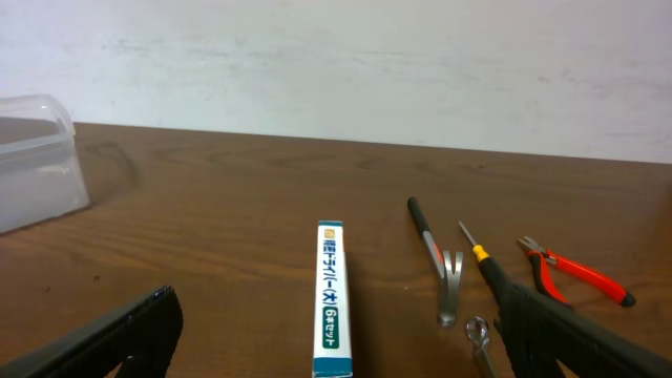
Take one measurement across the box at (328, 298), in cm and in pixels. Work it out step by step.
True size ~ 1.9 cm
Edges: (315, 298), (347, 299)
Size in the image = sqrt((347 - 315)**2 + (299 - 298)**2) = 32 px
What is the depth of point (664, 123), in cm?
55.0
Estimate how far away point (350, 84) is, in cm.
56.8
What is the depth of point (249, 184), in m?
0.470
